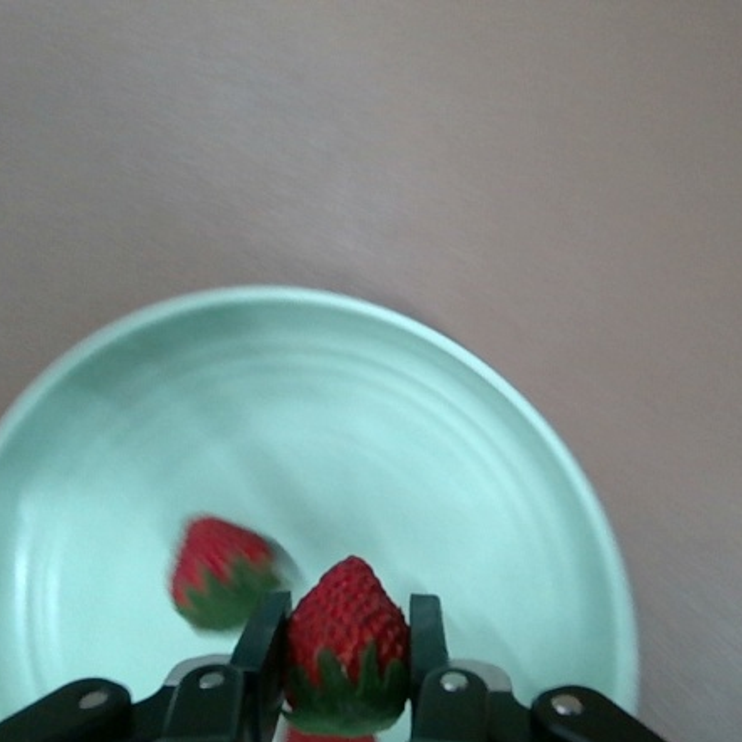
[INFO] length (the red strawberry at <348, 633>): 0.037 meters
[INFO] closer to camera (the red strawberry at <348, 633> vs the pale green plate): the red strawberry
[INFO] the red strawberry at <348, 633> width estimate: 0.025 meters
